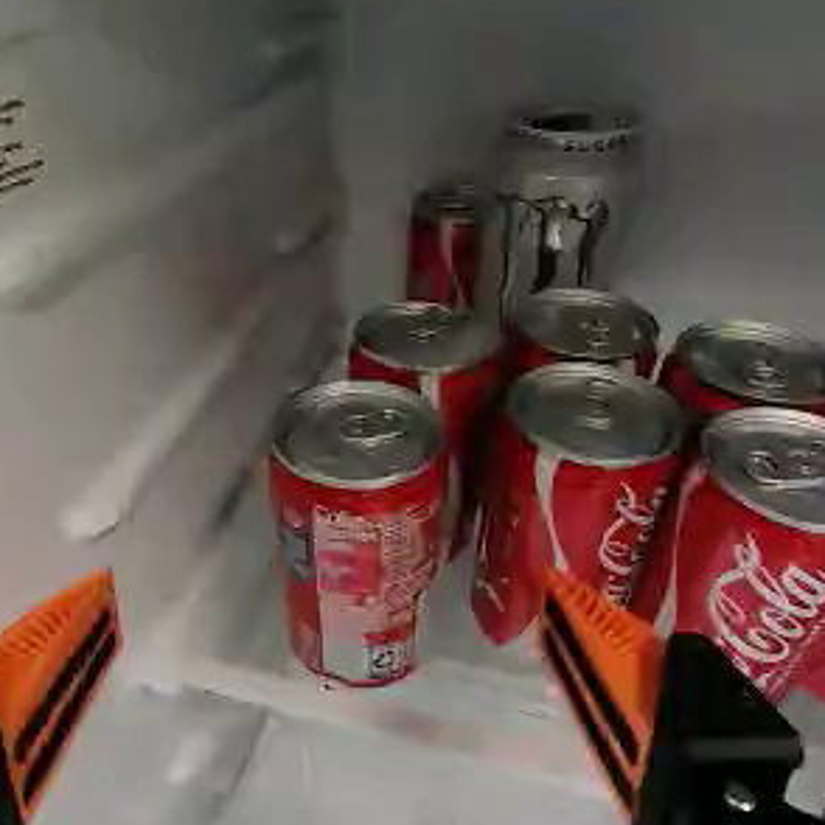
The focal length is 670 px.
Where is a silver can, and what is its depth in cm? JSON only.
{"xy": [565, 180], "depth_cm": 27.8}
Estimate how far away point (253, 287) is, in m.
0.299
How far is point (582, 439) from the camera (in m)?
0.199
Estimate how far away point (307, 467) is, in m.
0.190
